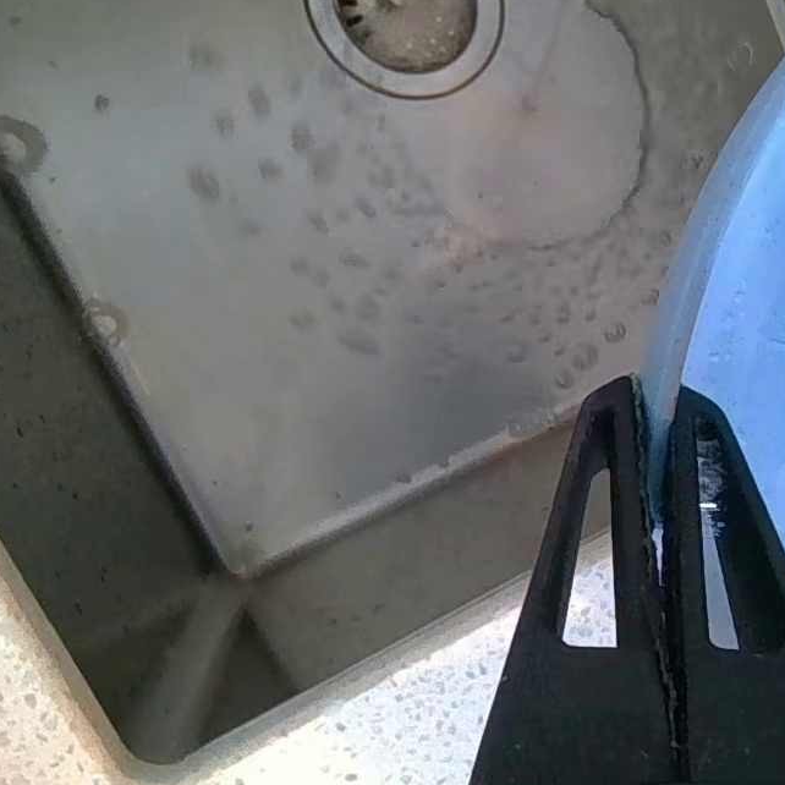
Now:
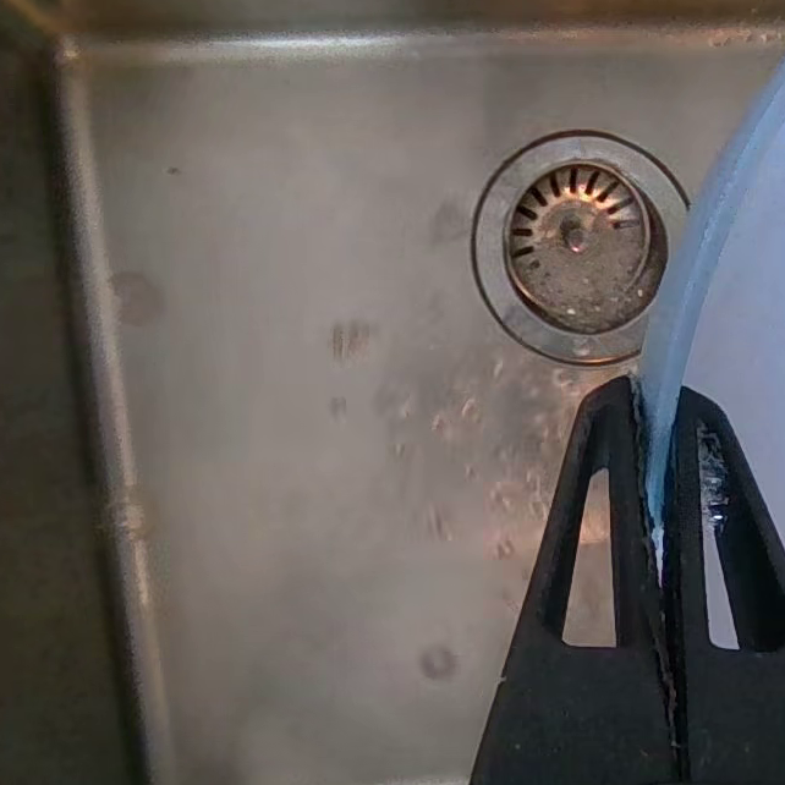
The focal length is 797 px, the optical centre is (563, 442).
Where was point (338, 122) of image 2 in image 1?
out of view
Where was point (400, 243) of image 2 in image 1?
[245, 36]
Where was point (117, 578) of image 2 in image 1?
[117, 375]
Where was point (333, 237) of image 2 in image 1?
[187, 46]
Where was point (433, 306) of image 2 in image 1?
[291, 81]
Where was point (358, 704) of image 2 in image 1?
[352, 424]
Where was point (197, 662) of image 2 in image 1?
[208, 429]
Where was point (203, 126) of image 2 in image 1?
out of view
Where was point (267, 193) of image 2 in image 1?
[117, 22]
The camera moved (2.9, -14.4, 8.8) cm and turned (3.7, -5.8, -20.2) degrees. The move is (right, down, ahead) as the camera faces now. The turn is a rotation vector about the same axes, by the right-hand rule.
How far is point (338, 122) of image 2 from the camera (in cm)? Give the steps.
Same point in image 1: out of view, so can't triangulate
Estimated depth ≈ 37.2 cm
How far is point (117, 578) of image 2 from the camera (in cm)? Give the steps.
Same point in image 1: (117, 375)
Lens distortion: small
With the camera's turn undone = (117, 375) rotated by (-3.7, 5.8, 20.2) degrees = (258, 300)
Disparity in y = 300 − 578 = -278 px
Pixels from centre = 300 − 442 = -142 px
Depth = (focal length × move down − pixels from centre × move ahead) ÷ disparity = (797 × (-14.4) − (-142) × 8.8) ÷ (-278) = (-11476.8 − (-1249.6)) ÷ (-278) = -10227.2 ÷ (-278) = 36.8 cm
